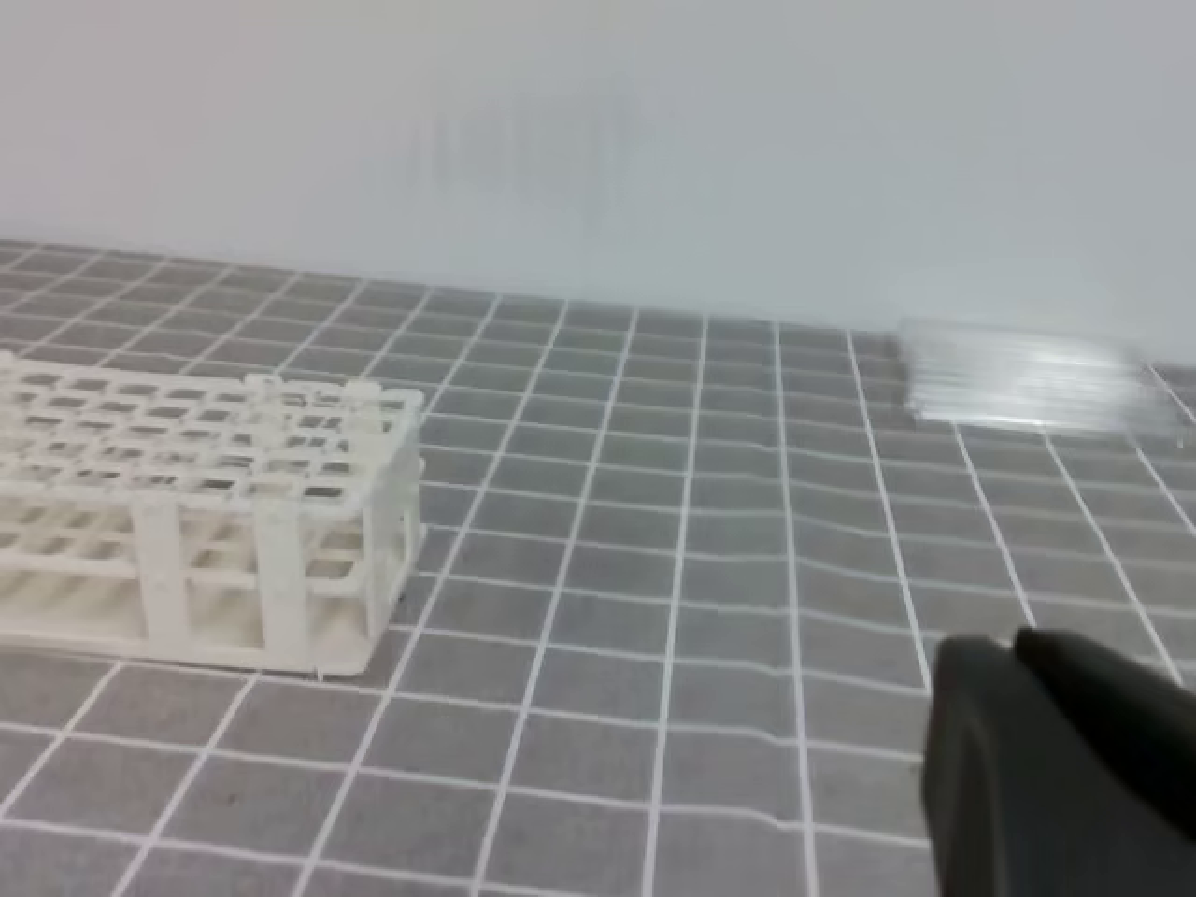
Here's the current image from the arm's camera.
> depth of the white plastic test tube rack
From the lens, the white plastic test tube rack is about 0.359 metres away.
